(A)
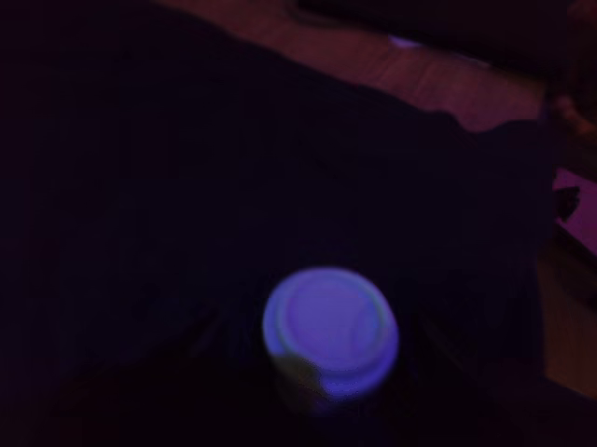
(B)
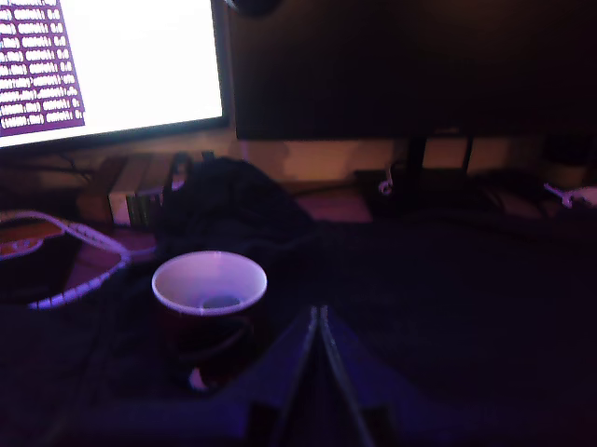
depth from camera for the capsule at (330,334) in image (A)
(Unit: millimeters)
It's 105 millimetres away.
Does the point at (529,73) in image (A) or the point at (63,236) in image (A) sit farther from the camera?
Looks like the point at (529,73) in image (A).
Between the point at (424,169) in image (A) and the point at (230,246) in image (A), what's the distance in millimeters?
It comes to 105 millimetres.
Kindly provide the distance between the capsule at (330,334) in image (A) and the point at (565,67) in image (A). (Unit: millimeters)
Close to 315 millimetres.
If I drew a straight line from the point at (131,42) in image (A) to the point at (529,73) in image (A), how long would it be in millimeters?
The distance is about 280 millimetres.
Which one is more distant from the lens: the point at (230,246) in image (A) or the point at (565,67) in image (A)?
The point at (565,67) in image (A) is the farther one.
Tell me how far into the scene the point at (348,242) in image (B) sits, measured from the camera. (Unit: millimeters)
I'd estimate 497 millimetres.
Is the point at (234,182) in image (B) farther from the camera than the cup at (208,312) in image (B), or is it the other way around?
I'd go with the point at (234,182) in image (B).
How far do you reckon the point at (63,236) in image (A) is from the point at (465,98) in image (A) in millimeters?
Approximately 251 millimetres.
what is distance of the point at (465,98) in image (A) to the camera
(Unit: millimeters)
283 millimetres.
